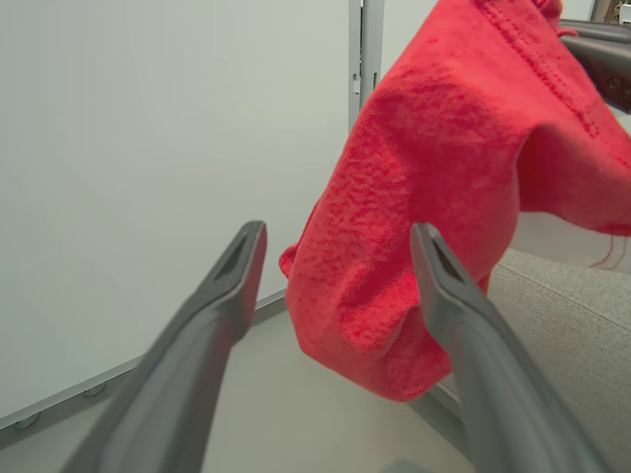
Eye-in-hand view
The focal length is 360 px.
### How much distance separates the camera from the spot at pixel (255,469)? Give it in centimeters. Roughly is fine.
It's roughly 56 centimeters from the lens.

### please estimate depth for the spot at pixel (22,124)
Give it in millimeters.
I'd say 449 millimeters.

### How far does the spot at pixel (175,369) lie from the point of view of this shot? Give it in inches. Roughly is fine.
It's roughly 3 inches from the lens.

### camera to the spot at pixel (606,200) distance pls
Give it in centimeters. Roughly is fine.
I'd say 14 centimeters.

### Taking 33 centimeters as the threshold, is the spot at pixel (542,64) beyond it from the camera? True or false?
False.

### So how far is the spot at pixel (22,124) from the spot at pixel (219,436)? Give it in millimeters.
Roughly 540 millimeters in a straight line.

